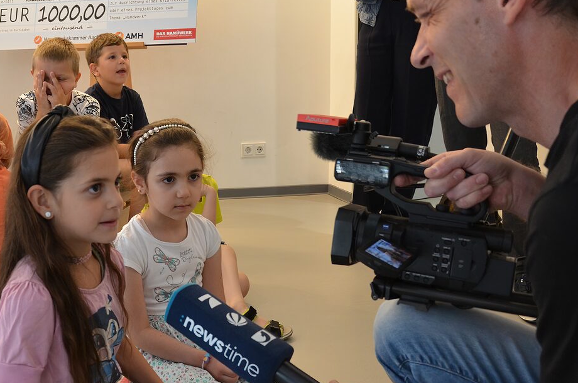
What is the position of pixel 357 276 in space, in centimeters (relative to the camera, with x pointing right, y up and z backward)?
(28, -35, -319)

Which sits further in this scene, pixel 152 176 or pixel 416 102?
pixel 416 102

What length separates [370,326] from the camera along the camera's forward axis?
259cm

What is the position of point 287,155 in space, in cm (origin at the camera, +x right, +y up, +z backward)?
(-1, 24, -501)

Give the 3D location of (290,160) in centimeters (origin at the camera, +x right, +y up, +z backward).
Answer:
(1, 21, -502)

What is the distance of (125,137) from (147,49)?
4.53 feet

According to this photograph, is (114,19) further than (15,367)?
Yes

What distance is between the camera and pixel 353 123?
46.2 inches

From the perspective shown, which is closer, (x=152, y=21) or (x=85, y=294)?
(x=85, y=294)

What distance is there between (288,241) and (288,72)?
5.08 feet

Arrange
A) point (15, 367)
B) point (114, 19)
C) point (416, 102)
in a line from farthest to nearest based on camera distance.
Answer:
point (114, 19)
point (416, 102)
point (15, 367)

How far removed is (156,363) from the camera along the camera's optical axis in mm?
1946

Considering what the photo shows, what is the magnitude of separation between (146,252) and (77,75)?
1654mm

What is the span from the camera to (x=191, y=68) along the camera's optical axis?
4.76 m

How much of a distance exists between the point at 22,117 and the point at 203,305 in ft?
8.44

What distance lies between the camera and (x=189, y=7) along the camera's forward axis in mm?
4274

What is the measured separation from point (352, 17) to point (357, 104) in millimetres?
1446

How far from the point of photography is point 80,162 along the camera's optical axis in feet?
4.24

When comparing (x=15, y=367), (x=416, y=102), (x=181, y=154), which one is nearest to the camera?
(x=15, y=367)

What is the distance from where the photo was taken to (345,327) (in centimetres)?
259

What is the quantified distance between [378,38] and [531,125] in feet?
7.10

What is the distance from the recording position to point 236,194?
495cm

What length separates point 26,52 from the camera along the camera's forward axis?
448 cm
